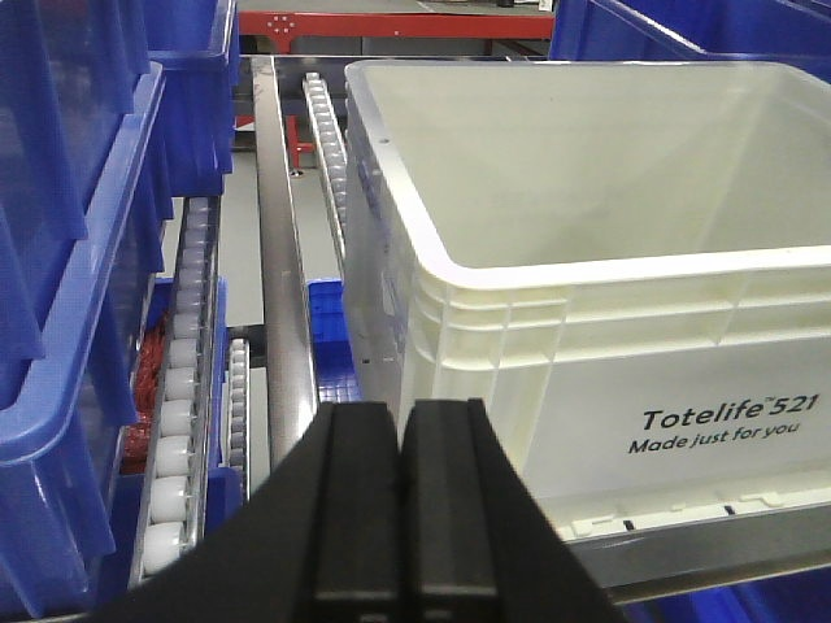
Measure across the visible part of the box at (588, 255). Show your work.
Physical size: about 34.3 cm
Endpoints: (588, 65), (588, 519)
Size in pixels = 519 - 65 = 454 px
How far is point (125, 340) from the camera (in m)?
0.464
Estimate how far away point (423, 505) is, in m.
0.088
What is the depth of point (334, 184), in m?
0.816
